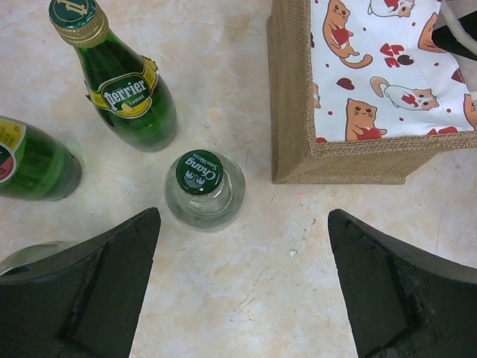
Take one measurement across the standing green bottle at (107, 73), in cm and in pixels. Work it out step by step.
Actual size ~ 4.8 cm
Edge pixels: (86, 84), (144, 56)
Size in pixels = sqrt((144 - 86)**2 + (84 - 56)**2) = 64 px
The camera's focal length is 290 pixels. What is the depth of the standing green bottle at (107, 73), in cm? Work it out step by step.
Depth = focal length * actual size / size in pixels = 290 * 4.8 / 64 = 21.8 cm
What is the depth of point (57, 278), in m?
0.070
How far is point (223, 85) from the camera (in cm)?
35.7
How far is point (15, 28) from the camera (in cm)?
35.4
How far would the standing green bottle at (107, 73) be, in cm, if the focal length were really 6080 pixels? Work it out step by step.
Depth = focal length * actual size / size in pixels = 6080 * 4.8 / 64 = 456.0 cm
